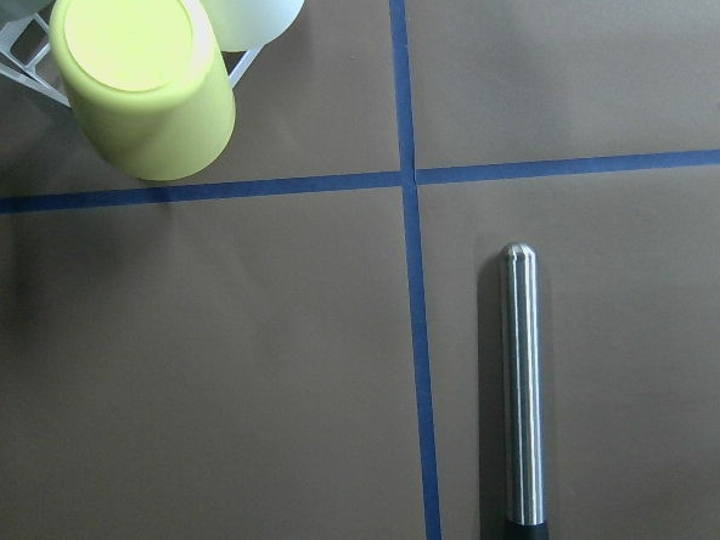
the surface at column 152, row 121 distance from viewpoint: 21.6 centimeters
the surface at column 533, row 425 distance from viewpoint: 34.5 centimeters
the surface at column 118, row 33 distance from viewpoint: 20.2 centimeters
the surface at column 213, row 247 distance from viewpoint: 36.1 centimeters
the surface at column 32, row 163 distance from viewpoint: 35.9 centimeters
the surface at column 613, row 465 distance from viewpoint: 36.5 centimeters
